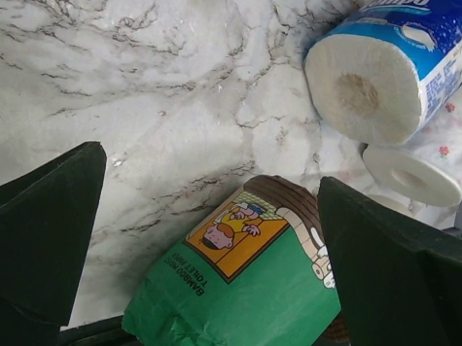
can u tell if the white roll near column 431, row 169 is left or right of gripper right
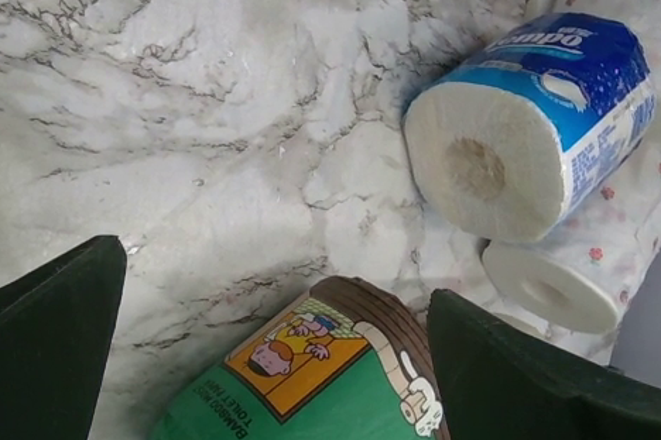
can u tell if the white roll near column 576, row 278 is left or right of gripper right
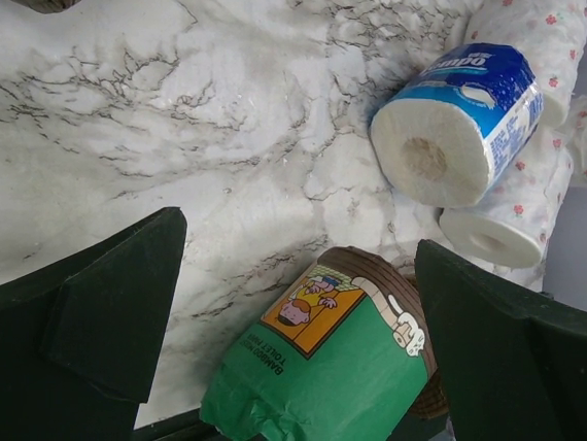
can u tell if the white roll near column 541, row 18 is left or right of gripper right
